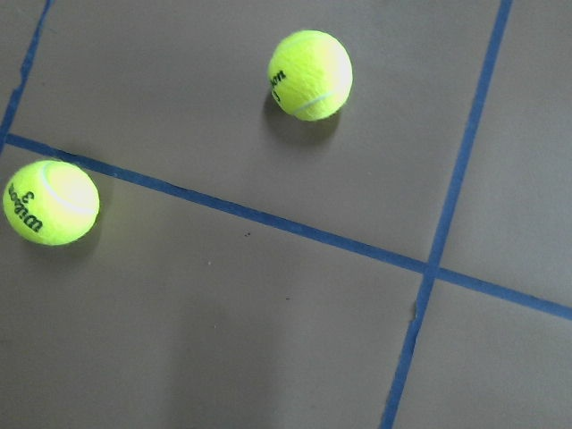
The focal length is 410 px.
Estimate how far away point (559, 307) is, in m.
0.349
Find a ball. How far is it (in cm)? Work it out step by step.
Position in the image: (50, 200)
Endpoints: (50, 160), (50, 245)
Size in the image = 245 - 160 = 85 px
Actual size: about 6.7 cm
Distance from the camera = focal length * actual size / size in the image = 410 * 6.7 / 85 = 32.3 cm
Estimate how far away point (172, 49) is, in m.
0.379
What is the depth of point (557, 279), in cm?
35.1
